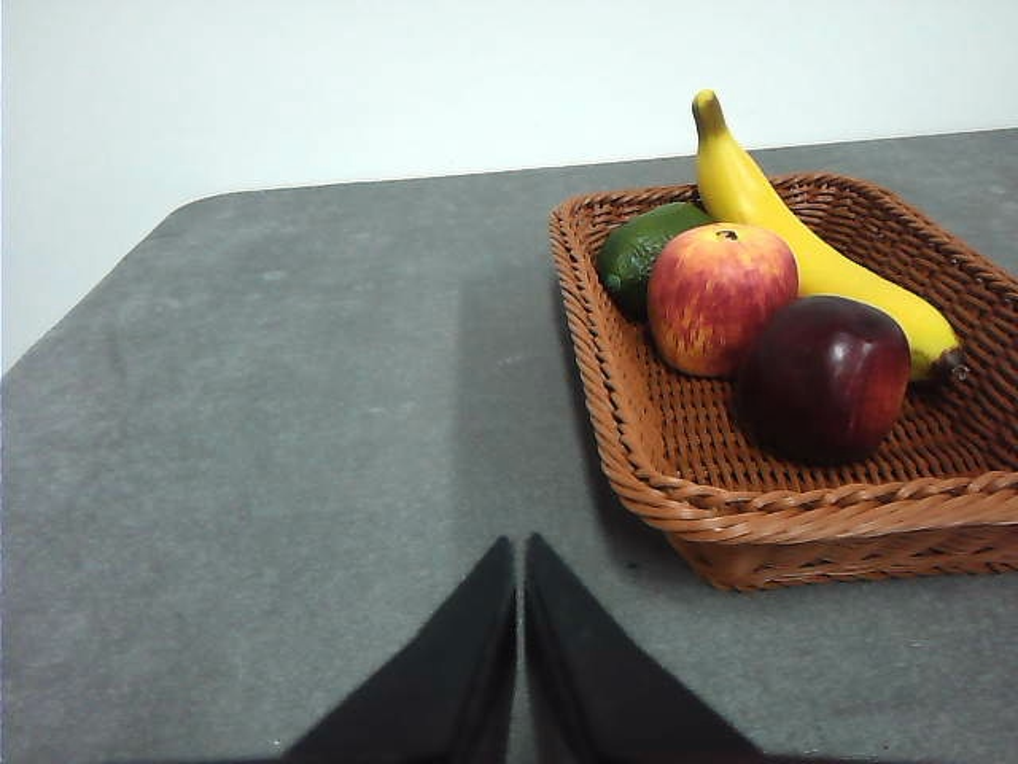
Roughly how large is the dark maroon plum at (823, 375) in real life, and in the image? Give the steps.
Actual size ≈ 6.7 cm
Endpoints: (800, 462), (844, 298)
Size in pixels = √((844 − 800)² + (462 − 298)²) = 170 px
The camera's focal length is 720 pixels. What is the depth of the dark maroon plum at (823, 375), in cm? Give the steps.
Depth = focal length × actual size / size in pixels = 720 × 6.7 / 170 = 28.4 cm
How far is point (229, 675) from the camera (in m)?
0.243
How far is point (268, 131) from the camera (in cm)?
67.1
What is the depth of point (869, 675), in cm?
22.9
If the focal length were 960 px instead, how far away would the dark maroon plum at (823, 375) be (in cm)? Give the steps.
Depth = focal length × actual size / size in pixels = 960 × 6.7 / 170 = 37.8 cm
